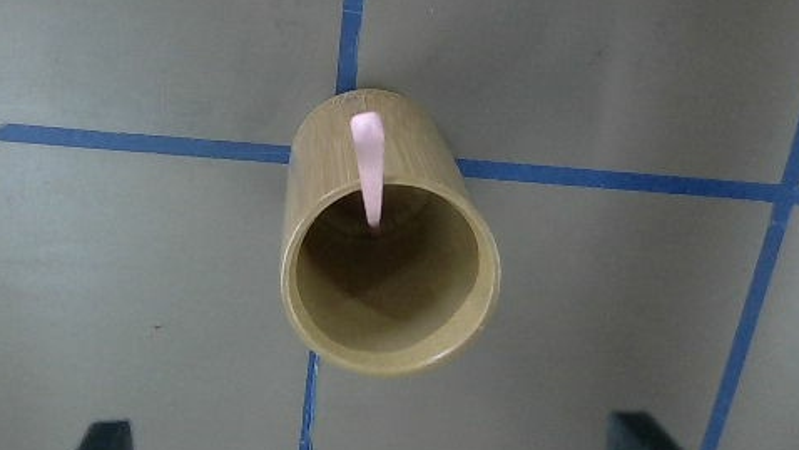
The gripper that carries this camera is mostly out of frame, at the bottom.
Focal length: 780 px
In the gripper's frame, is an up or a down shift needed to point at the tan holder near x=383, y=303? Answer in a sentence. In gripper coordinates, the vertical direction toward the tan holder near x=383, y=303 is down.
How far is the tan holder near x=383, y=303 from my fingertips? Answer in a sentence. The Euclidean distance from the gripper fingertips to the tan holder near x=383, y=303 is 178mm.
